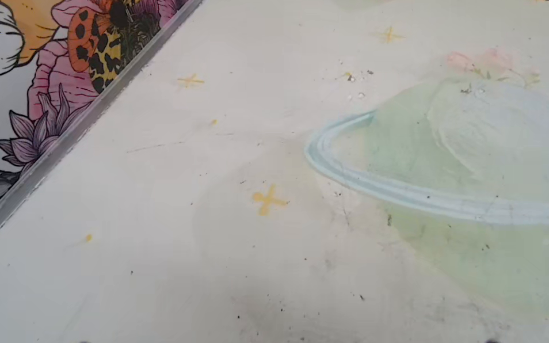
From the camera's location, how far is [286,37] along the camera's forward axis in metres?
0.374

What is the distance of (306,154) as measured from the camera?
282mm

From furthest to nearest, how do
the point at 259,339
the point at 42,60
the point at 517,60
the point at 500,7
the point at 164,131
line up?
1. the point at 500,7
2. the point at 517,60
3. the point at 42,60
4. the point at 164,131
5. the point at 259,339

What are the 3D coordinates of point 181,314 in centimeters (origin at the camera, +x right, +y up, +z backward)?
(-5.0, -7.1, -21.6)

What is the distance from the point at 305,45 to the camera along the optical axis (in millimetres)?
365

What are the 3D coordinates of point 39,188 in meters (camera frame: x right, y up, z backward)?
(-0.157, -0.010, -0.268)

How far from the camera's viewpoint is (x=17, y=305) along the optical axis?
0.221m

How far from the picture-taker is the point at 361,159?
10.99 inches

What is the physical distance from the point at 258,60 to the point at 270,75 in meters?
0.024

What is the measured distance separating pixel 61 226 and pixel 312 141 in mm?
175

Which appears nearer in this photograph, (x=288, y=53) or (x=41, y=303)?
(x=41, y=303)

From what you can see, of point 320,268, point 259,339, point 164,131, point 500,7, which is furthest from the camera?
point 500,7

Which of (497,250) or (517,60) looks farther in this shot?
(517,60)

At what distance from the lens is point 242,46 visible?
0.366m

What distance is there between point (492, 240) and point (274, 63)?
0.720 feet

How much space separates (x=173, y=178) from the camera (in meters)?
0.272

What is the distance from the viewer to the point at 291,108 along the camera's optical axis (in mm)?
313

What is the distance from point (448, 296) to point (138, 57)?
0.378 m

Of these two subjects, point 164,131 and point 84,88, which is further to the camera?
point 84,88

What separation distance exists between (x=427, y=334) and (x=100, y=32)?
14.30 inches

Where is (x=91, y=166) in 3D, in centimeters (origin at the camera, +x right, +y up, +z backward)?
(-12.8, 0.4, -27.9)

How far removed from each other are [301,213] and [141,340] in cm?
11.2

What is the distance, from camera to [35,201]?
262mm
